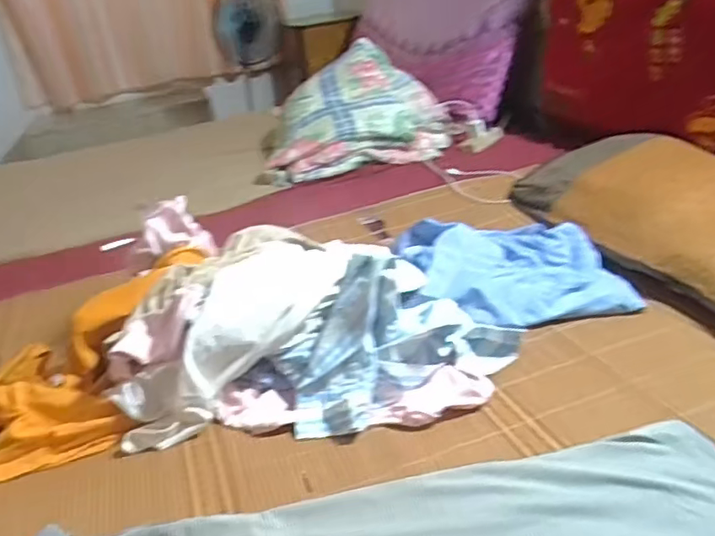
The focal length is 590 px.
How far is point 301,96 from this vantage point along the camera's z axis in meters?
1.776

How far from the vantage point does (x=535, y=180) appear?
4.095ft

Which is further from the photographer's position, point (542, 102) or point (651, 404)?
point (542, 102)

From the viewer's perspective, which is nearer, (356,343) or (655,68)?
(356,343)

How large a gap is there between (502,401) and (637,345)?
0.681 feet

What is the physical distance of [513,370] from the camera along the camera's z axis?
803 mm

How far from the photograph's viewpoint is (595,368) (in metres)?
0.790

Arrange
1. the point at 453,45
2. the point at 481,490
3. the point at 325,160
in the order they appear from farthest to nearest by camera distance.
the point at 453,45
the point at 325,160
the point at 481,490

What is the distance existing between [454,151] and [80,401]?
1.197 m

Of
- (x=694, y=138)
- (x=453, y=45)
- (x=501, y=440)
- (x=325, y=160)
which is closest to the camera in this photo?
(x=501, y=440)

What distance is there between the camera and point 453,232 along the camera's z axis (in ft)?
3.385

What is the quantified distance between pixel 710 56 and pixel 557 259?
508 millimetres

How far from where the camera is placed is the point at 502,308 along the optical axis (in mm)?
907

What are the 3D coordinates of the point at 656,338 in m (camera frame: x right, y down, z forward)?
(0.394, 0.093, 0.814)

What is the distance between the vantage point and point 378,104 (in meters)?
1.594

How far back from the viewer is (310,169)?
1536 millimetres

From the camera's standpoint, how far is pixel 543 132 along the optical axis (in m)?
1.704

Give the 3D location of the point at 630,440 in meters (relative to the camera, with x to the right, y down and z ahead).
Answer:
(0.289, 0.183, 0.652)

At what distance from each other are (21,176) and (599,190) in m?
1.372

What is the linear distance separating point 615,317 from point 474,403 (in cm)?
29.2

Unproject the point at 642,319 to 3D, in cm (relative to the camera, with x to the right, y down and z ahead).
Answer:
(39.6, 7.2, 85.8)

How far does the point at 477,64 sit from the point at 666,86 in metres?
0.580

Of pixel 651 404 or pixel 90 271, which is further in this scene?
pixel 90 271
